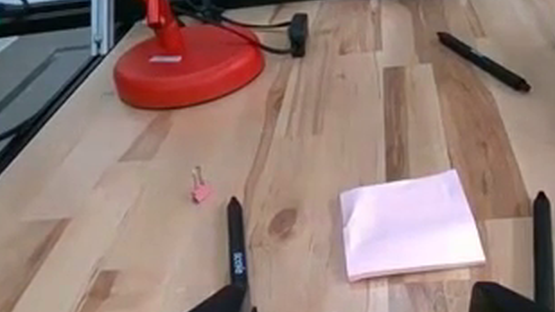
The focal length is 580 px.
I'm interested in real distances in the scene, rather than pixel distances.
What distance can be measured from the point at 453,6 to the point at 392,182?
13.20 inches

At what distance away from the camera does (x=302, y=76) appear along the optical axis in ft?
1.835

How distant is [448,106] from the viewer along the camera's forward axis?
0.465 metres

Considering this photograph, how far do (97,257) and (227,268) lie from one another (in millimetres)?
91

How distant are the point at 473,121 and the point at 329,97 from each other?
0.128 m

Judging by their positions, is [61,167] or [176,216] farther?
[61,167]

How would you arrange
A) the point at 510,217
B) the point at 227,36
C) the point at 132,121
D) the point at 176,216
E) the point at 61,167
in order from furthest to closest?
the point at 227,36
the point at 132,121
the point at 61,167
the point at 176,216
the point at 510,217

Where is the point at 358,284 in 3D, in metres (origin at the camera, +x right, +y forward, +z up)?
(0.046, 0.318, -0.072)

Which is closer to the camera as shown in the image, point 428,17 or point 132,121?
point 132,121

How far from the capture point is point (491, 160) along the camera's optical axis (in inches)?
15.50

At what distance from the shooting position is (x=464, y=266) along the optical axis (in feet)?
1.029

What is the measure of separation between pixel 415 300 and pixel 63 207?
0.891 ft

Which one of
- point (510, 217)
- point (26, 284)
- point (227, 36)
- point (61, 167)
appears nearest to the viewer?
point (510, 217)

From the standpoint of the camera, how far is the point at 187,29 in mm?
634

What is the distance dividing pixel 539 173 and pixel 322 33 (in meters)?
0.331

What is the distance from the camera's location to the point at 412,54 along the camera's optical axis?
1.829 feet

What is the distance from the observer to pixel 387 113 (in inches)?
18.54

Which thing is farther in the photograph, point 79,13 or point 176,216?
point 79,13

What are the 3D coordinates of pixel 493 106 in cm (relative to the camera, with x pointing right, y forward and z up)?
(17.1, 45.3, 3.9)

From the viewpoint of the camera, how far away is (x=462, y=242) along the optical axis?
32.7cm

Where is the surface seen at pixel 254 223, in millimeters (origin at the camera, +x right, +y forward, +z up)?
(-14, 380, -45)

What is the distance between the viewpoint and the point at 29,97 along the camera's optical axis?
63.7 centimetres

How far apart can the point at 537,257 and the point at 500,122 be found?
15.3cm
